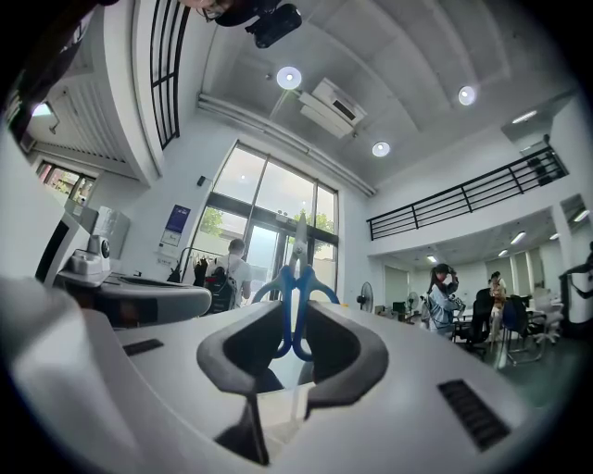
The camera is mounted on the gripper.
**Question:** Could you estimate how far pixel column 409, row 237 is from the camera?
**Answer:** 9.8 ft.

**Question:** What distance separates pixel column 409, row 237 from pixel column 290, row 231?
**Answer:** 9.9 ft.

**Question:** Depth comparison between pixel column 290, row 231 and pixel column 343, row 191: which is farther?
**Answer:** Pixel column 343, row 191.

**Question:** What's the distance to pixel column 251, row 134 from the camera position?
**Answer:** 9.8 ft.

